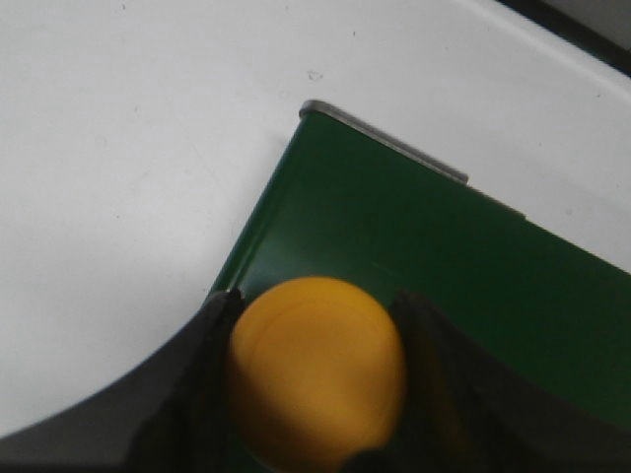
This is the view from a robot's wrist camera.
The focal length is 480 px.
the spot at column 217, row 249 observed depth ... 26.0 centimeters
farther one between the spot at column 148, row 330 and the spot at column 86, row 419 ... the spot at column 148, row 330
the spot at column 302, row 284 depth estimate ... 11.1 centimeters
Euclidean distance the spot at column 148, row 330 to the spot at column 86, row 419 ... 18.8 centimeters
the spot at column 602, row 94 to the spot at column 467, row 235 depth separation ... 11.7 centimeters
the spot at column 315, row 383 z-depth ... 9.9 centimeters
